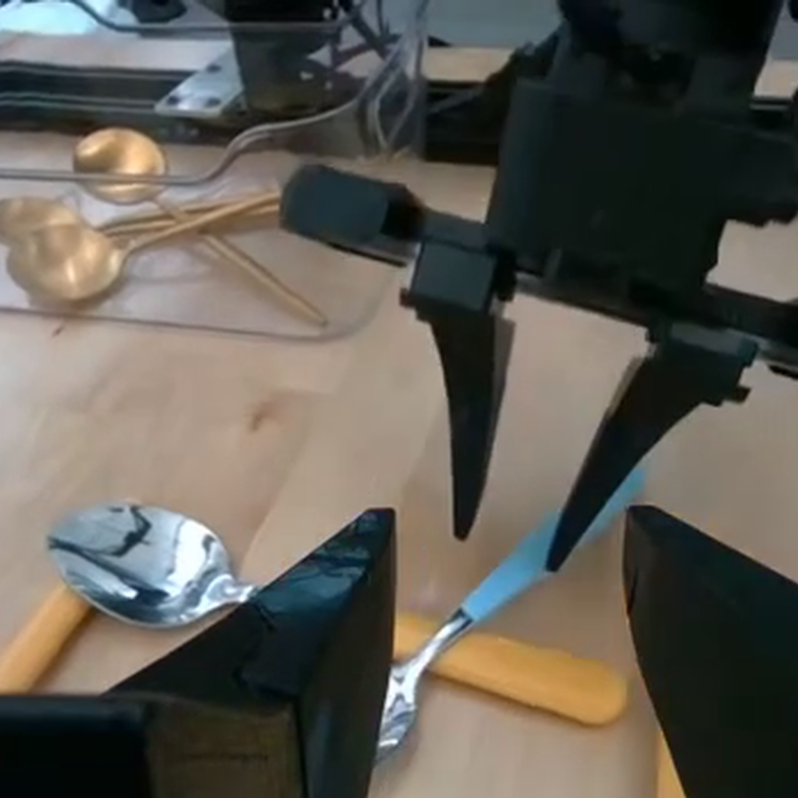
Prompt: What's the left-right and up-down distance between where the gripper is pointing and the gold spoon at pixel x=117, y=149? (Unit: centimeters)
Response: left: 19.0 cm; up: 5.6 cm

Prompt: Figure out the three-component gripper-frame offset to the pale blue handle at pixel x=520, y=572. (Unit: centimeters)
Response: right: 1.9 cm; down: 7.7 cm; forward: 11.8 cm

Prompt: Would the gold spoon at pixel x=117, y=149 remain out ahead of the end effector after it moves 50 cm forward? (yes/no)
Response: no

